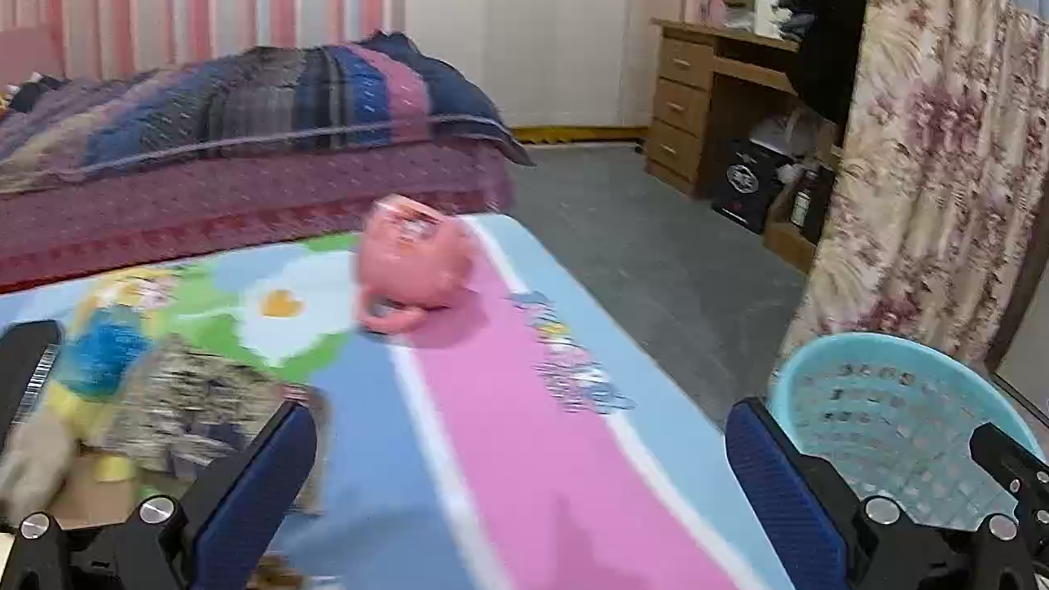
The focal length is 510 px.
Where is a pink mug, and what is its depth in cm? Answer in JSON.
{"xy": [412, 260], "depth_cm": 34.8}
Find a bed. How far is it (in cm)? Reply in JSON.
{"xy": [191, 153], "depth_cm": 89.4}
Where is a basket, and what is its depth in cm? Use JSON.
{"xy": [885, 398], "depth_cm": 34.4}
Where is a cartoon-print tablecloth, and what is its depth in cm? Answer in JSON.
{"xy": [517, 480], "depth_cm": 25.0}
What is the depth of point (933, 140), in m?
0.60
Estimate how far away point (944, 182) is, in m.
0.62
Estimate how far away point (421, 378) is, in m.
0.32
